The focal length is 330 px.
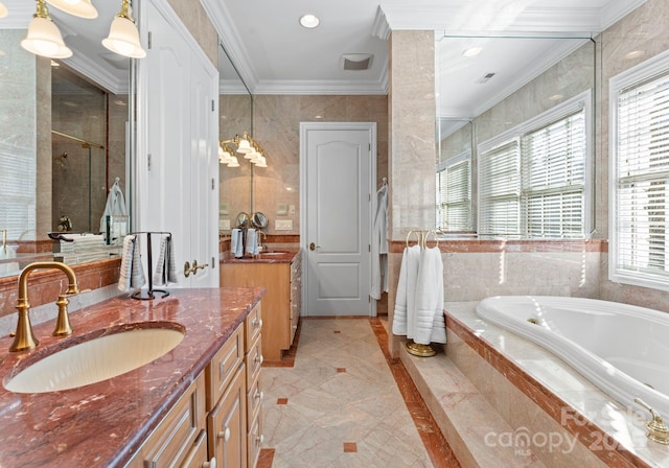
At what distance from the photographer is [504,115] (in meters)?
2.81

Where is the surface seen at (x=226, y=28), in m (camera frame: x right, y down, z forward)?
(-0.89, -1.68, 2.73)

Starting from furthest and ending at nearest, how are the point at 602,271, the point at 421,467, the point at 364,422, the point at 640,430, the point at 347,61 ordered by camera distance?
the point at 347,61
the point at 602,271
the point at 364,422
the point at 421,467
the point at 640,430

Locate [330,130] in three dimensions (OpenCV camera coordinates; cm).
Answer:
(-4, -124, 396)

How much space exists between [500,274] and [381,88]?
252cm

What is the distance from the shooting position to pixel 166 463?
0.68 m

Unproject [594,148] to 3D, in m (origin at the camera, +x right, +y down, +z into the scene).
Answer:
(2.08, -0.68, 2.67)

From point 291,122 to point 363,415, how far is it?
125 inches

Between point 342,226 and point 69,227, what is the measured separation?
3.00 m

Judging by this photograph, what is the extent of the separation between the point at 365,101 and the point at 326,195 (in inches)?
48.1

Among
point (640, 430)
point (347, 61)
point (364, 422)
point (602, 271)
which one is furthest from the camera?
point (347, 61)

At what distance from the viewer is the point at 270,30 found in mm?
2887

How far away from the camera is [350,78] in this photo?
383 centimetres

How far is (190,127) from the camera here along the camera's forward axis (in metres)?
2.07

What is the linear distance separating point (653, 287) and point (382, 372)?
6.32 feet

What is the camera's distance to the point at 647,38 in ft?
7.27

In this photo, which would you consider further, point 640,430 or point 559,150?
point 559,150

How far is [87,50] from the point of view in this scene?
1.25 metres

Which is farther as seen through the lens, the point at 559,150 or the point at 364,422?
the point at 559,150

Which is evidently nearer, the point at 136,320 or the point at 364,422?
the point at 136,320

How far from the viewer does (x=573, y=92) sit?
2.71 m

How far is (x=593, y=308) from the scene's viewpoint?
7.54 ft

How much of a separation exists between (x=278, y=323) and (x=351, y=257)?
4.82 ft
